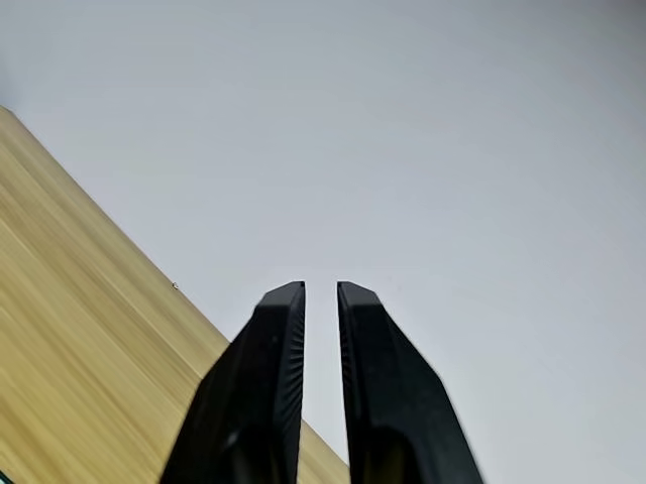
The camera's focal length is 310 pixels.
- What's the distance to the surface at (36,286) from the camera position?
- 43.9cm.
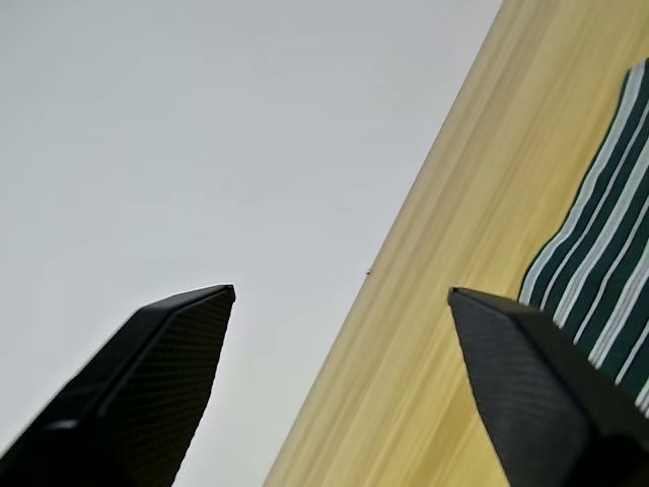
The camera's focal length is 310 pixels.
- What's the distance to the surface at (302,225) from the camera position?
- 71.2cm.
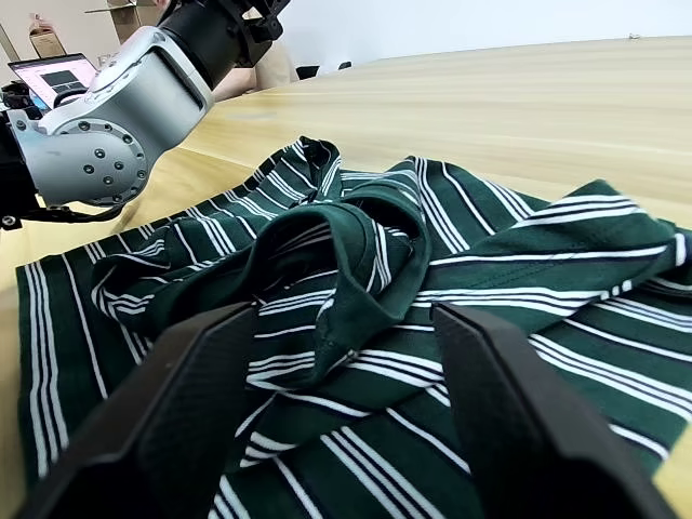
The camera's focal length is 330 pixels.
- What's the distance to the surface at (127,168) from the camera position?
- 22.8cm.
